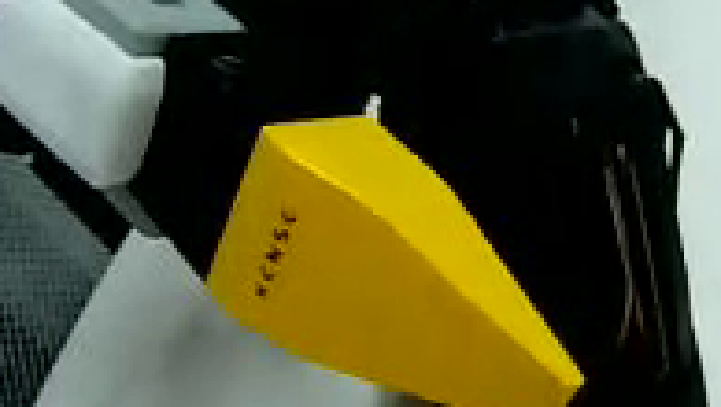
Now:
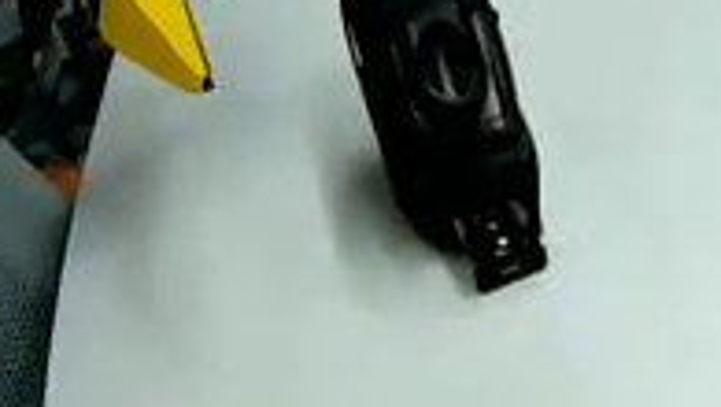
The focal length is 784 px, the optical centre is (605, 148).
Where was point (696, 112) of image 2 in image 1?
out of view
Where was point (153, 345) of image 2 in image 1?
out of view
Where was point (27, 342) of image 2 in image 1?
out of view
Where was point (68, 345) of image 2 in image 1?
out of view
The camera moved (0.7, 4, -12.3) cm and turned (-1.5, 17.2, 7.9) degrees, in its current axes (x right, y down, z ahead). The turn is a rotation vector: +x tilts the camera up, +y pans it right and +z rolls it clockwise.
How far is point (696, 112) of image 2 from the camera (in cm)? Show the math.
Same point in image 1: out of view, so can't triangulate
Depth ≈ 30.2 cm
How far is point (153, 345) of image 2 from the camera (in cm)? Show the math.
Same point in image 1: out of view, so can't triangulate
Depth ≈ 22.9 cm
